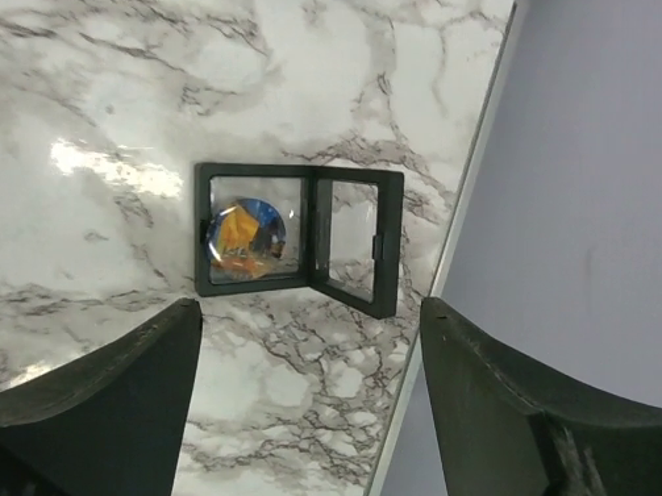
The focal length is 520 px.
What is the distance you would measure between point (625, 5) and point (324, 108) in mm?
222

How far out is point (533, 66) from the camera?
39.2 cm

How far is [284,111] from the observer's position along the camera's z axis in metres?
0.285

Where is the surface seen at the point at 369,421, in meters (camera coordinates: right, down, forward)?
(0.026, 0.118, 0.353)

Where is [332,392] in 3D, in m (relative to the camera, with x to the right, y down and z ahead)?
(0.001, 0.093, 0.333)

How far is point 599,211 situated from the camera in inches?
12.75

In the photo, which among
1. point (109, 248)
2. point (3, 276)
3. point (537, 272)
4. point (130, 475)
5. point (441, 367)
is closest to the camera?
point (130, 475)

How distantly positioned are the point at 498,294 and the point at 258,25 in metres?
0.241

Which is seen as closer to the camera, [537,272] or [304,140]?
[304,140]

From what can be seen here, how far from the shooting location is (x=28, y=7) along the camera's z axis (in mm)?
216

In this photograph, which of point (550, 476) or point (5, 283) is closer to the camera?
point (550, 476)

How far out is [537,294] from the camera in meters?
0.346

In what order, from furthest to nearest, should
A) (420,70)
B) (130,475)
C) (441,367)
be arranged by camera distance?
(420,70) → (441,367) → (130,475)

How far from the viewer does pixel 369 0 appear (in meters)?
0.300

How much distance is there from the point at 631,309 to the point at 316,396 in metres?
0.193

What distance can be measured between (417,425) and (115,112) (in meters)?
0.293

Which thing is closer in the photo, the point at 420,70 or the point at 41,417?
the point at 41,417

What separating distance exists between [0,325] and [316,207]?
6.38 inches

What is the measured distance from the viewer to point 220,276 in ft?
0.897

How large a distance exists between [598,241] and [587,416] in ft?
0.955

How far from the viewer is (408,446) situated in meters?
0.386

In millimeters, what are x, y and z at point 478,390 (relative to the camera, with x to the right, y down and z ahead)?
(25, 25, 89)

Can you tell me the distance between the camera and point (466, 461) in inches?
3.90
